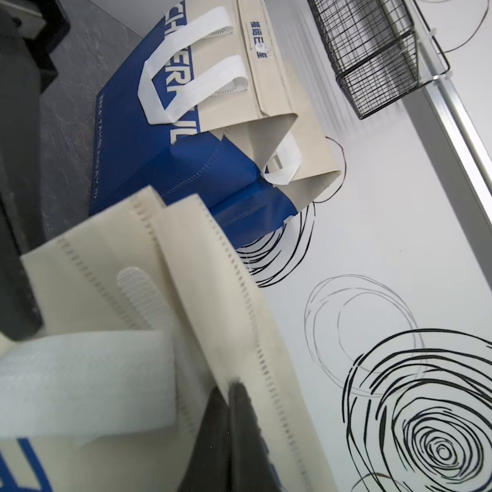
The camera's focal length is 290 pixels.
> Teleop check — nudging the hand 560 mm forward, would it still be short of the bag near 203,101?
No
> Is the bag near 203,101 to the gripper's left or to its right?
left
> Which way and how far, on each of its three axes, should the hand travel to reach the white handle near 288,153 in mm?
right: 69, up: 19, forward: 282
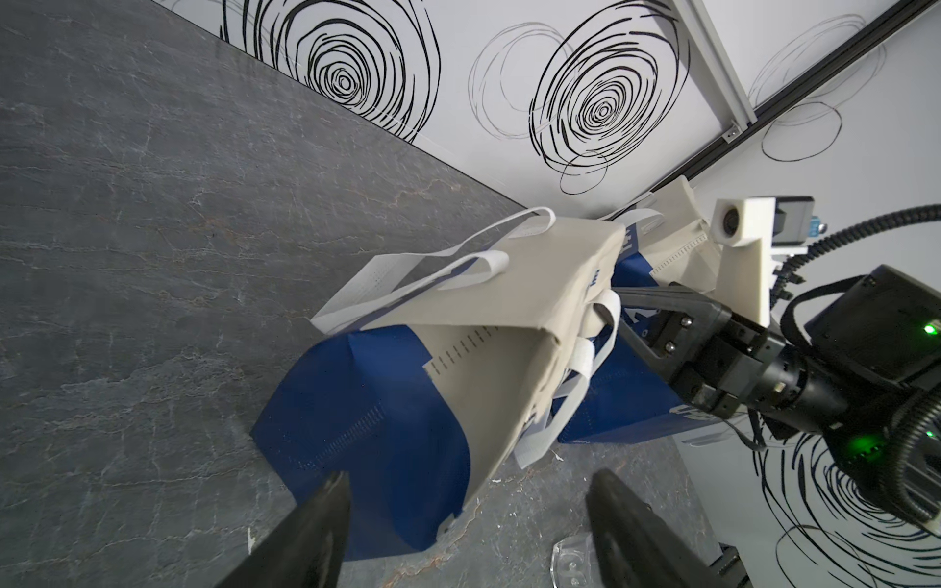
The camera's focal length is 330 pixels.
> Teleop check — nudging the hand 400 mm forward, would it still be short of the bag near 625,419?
No
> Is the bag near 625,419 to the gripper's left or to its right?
right
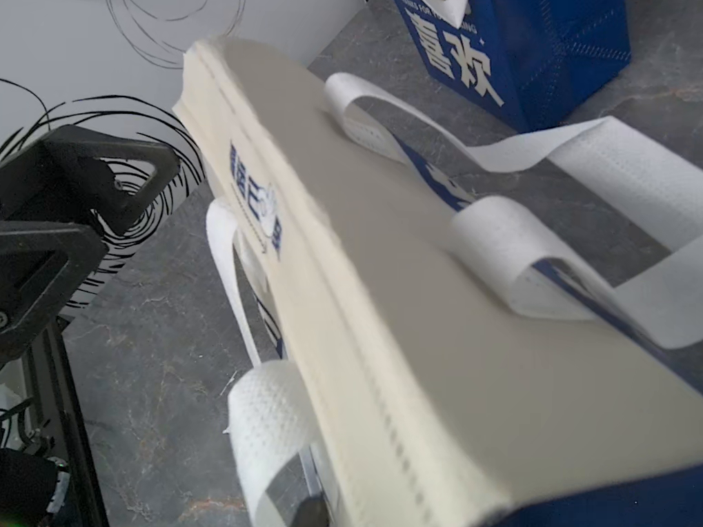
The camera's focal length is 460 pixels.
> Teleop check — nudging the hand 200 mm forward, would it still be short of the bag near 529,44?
Yes
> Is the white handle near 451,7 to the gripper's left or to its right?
right
